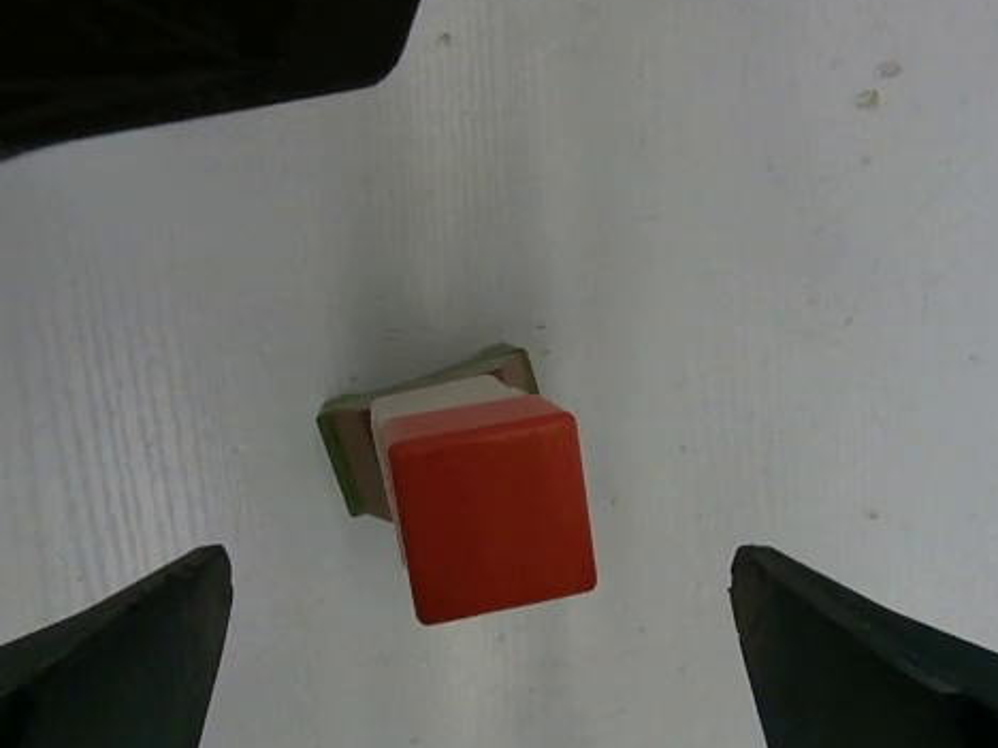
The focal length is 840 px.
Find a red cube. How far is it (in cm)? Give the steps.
Pixel: (489, 510)
Edges: (397, 524), (585, 487)
Size in the image = √((585 − 397)² + (524 − 487)²) = 192 px
Actual size ≈ 3.0 cm
Depth = focal length × actual size / size in the image = 840 × 3.0 / 192 = 13.1 cm
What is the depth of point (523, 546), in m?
0.13
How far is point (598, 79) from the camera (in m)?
0.25
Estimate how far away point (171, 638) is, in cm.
11.9
